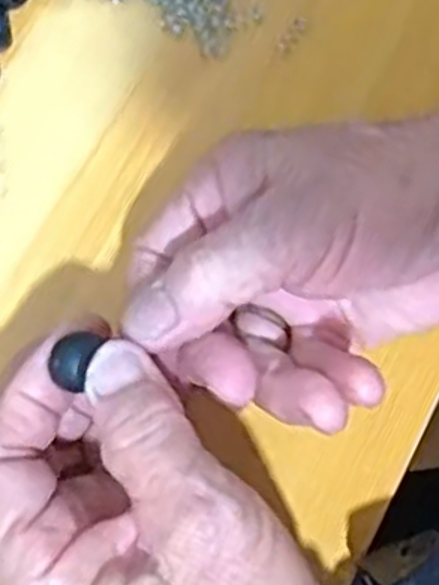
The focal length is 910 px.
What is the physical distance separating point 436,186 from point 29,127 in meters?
0.169

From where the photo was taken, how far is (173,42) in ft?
1.155

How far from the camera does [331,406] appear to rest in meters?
0.267

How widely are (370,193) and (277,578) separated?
109 mm

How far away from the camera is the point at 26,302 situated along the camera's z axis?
1.121 ft

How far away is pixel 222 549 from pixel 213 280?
74 mm

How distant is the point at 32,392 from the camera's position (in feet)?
0.898

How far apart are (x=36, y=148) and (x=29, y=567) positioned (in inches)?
6.40

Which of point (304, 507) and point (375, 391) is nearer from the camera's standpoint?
point (375, 391)

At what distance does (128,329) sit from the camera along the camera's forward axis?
27.8cm

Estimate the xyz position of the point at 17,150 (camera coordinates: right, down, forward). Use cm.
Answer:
(-7.9, -5.6, 35.2)

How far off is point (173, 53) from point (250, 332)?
122 mm

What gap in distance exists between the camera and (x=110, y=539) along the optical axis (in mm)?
262

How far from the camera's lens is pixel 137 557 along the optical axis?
26.1cm

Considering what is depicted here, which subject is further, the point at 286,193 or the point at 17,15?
the point at 17,15

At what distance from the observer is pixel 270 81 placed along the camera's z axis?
34.7cm

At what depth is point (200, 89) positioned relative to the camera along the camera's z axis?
1.141ft

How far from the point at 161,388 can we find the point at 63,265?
0.093 m

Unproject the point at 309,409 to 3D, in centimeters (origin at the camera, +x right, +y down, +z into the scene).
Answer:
(2.6, 3.3, 26.6)

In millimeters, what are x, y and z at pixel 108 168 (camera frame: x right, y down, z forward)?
(-43, -48, 347)
